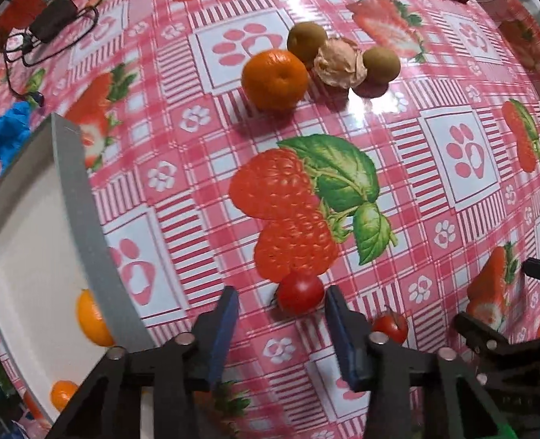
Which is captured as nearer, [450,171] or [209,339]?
[209,339]

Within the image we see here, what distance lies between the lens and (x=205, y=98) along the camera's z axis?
0.136m

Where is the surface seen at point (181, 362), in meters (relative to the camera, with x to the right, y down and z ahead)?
(-0.028, 0.044, 0.062)

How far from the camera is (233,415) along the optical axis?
13.0 cm

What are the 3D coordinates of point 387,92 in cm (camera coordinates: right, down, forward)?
(7.7, -8.6, 13.3)

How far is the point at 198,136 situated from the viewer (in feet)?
0.444

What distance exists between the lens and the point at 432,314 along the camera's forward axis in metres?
0.129

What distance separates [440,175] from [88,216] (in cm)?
23.1

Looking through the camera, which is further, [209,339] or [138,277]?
[138,277]

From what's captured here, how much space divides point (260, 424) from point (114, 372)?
0.133m

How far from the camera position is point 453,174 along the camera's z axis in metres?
0.130

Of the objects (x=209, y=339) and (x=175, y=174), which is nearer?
(x=209, y=339)

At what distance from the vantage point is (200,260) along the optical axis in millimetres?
133

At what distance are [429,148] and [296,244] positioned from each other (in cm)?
11.0

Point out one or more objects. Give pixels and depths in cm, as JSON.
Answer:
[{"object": "cherry tomato", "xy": [300, 291], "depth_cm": 11.5}, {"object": "tray wall", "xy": [90, 223], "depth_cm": 12.3}]

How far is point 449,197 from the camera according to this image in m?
0.130

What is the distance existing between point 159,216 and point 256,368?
11.1 centimetres

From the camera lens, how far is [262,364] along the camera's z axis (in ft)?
0.429
